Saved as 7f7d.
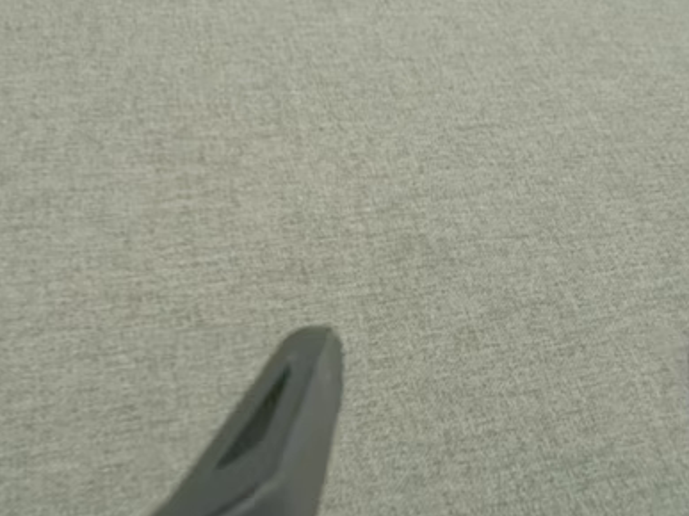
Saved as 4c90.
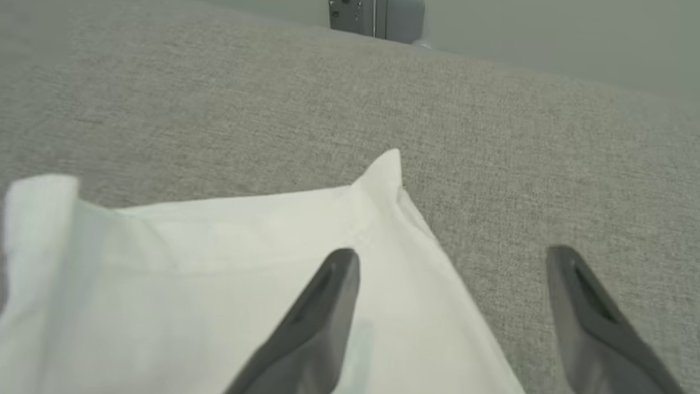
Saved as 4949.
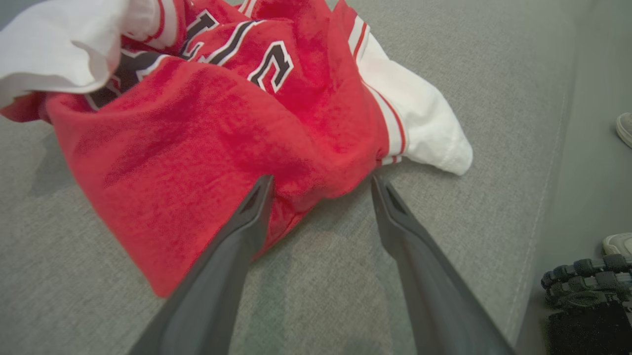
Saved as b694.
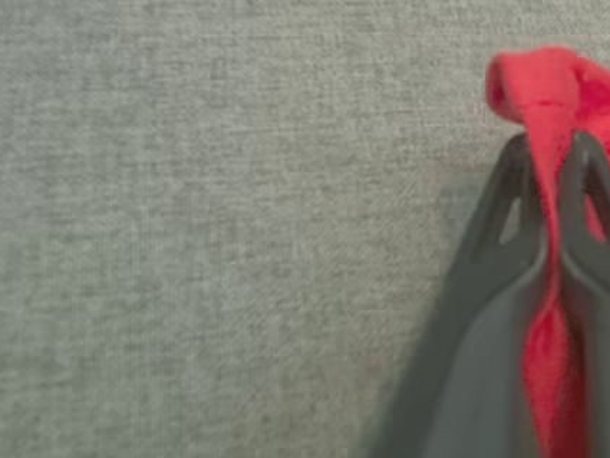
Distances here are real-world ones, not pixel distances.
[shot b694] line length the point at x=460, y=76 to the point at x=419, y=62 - 0.3 inches
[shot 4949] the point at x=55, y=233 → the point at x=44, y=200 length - 0.9 inches
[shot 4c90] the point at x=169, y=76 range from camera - 8.4 inches
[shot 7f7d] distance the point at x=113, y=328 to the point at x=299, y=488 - 5.1 inches
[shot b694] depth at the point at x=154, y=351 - 4.2 inches
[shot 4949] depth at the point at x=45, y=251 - 4.2 inches
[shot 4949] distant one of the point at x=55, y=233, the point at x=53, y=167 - the point at x=53, y=167
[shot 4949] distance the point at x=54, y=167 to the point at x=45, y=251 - 2.1 inches
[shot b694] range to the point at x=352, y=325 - 4.3 inches
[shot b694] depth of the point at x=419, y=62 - 4.9 inches
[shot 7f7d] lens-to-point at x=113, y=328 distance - 8.3 inches
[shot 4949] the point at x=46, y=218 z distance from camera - 4.5 inches
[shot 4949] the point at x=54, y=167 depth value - 5.2 inches
